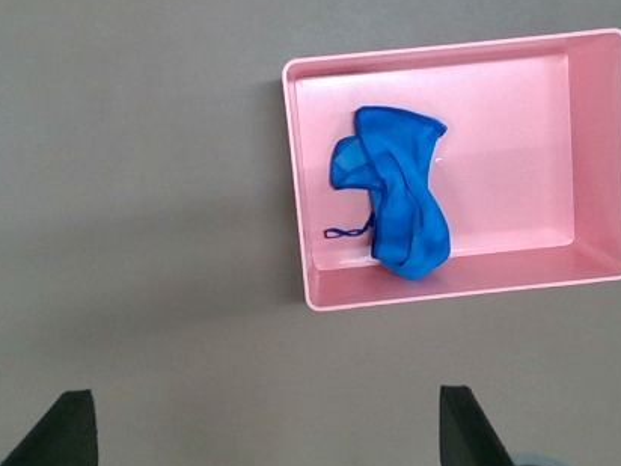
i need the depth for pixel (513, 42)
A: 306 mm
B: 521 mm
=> B
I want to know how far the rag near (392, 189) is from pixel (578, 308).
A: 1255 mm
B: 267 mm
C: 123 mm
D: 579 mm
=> B
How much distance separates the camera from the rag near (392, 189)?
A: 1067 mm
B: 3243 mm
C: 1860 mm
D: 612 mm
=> D
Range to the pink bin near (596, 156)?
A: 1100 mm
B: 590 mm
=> B
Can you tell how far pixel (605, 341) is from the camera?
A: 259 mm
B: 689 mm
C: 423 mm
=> B
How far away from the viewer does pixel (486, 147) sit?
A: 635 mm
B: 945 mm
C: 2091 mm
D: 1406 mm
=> A
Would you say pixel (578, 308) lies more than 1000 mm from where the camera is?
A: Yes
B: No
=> B
